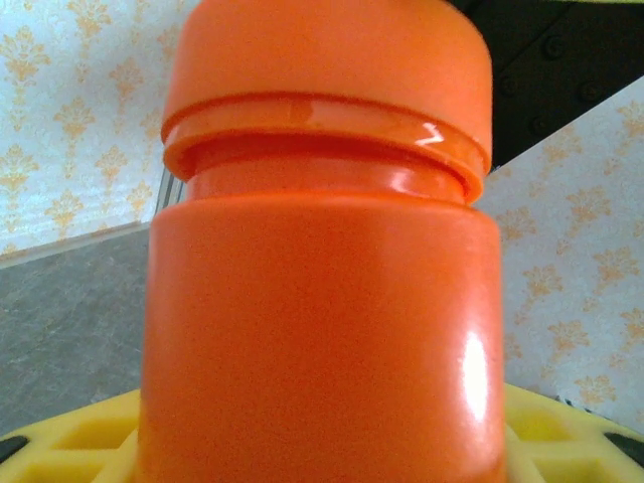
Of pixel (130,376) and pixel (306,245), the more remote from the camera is pixel (130,376).
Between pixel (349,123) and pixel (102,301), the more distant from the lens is pixel (102,301).
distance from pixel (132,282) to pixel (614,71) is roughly 51.7 cm
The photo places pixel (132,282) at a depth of 50.1 cm.
